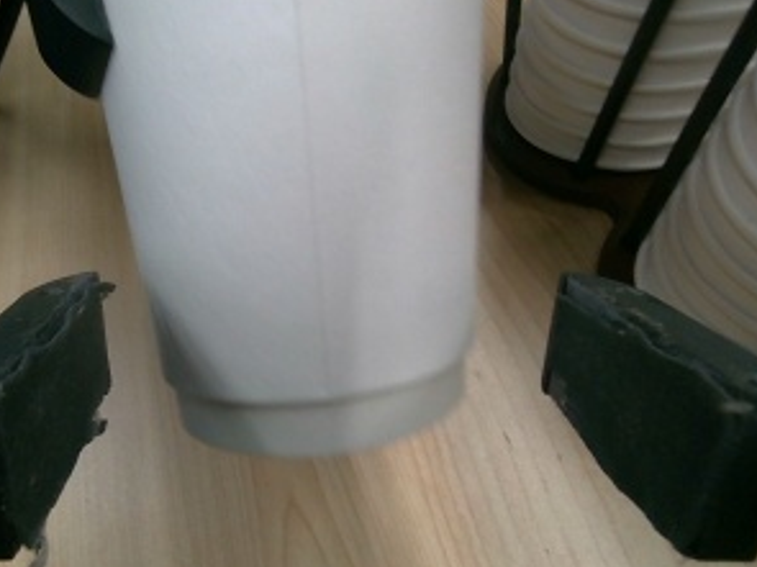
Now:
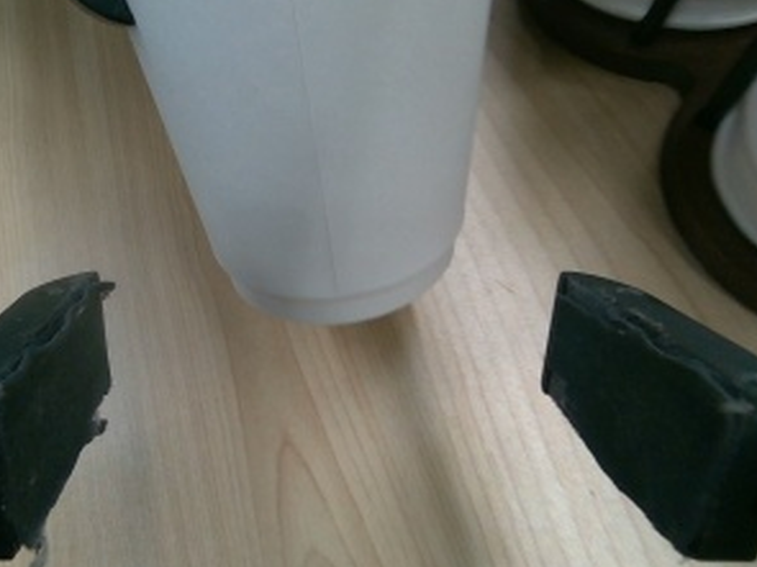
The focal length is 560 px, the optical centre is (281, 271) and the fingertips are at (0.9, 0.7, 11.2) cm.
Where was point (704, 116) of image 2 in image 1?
[627, 240]
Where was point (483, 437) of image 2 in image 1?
[456, 501]
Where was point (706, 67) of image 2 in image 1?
[628, 197]
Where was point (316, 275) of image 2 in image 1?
[308, 366]
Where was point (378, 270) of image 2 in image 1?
[380, 362]
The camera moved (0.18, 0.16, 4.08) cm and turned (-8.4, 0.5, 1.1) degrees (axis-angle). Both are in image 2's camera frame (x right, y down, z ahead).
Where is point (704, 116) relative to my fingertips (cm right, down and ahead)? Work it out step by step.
Same point in image 1: (627, 240)
Lens distortion: small
Without the rotation = (627, 240) rotated by (8.4, -0.5, -1.1) degrees = (626, 150)
Disparity in x = 626 - 704 = -78 px
Pixels from centre = 626 - 281 = 345 px
Depth = (focal length * move right - pixels from centre * move ahead) / disparity = (560 * 0.18 - 345 * 4.08) / (-78) = (100.8 - 1407.6) / (-78) = -1306.8 / (-78) = 16.8 cm
Right of the camera ~ 12.9 cm
Down from the camera ~ -4.7 cm
Offset = (right, down, depth) - fingertips = (12.9, -4.7, 16.8) - (0.9, 0.7, 11.2) = (12.0, -5.4, 5.6) cm
Between the fingers? no
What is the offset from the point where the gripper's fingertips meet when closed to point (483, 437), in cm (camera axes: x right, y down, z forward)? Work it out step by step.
Same point in image 1: (456, 501)
Lens distortion: small
Without the rotation = (456, 501) rotated by (8.4, -0.5, -1.1) degrees = (446, 406)
Disparity in x = 446 - 483 = -37 px
Pixels from centre = 446 - 281 = 165 px
Depth = (focal length * move right - pixels from centre * move ahead) / disparity = (560 * 0.18 - 165 * 4.08) / (-37) = (100.8 - 673.2) / (-37) = -572.4 / (-37) = 15.5 cm
Right of the camera = (x - centre x) * depth / focal length = (483 - 281) * 15.5 / 560 = 5.6 cm
Down from the camera = (y - centre y) * depth / focal length = (437 - 271) * 15.5 / 560 = 4.6 cm
Offset = (right, down, depth) - fingertips = (5.6, 4.6, 15.5) - (0.9, 0.7, 11.2) = (4.7, 3.9, 4.3) cm
Between the fingers? no
